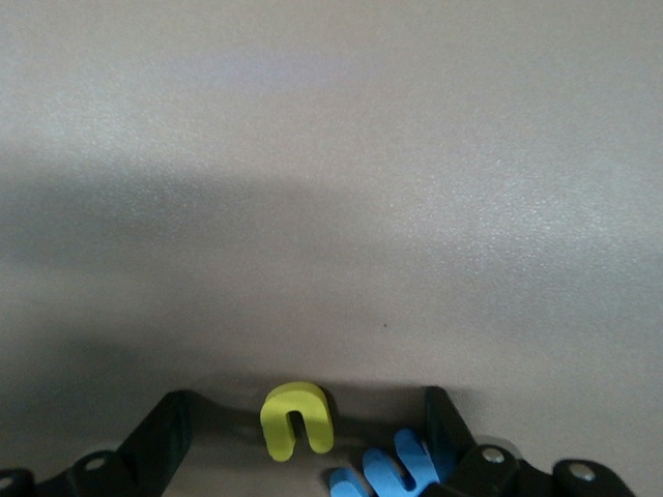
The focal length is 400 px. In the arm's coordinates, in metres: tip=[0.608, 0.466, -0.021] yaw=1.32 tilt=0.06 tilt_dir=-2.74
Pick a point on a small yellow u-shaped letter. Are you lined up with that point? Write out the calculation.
Small yellow u-shaped letter: pixel (303, 398)
Where the gripper would land: (307, 396)
Offset right in the picture ~ 0.000 m
Offset up in the picture ~ 0.010 m
Picture right, in the arm's axes = (cos(yaw), sin(yaw)) = (cos(1.32), sin(1.32)) = (0.248, 0.969)
Picture up, in the arm's axes = (-sin(yaw), cos(yaw)) = (-0.969, 0.248)
Move = offset right * picture right + offset up * picture up = 0.000 * (0.248, 0.969) + 0.010 * (-0.969, 0.248) = (-0.010, 0.002) m
Target = tip + move = (0.608, 0.466) + (-0.010, 0.002) = (0.598, 0.468) m
Distance to move = sqrt((-0.010)**2 + 0.002**2) = 0.010 m
Lined up (within 0.02 m)? 0.010 < 0.02, so yes
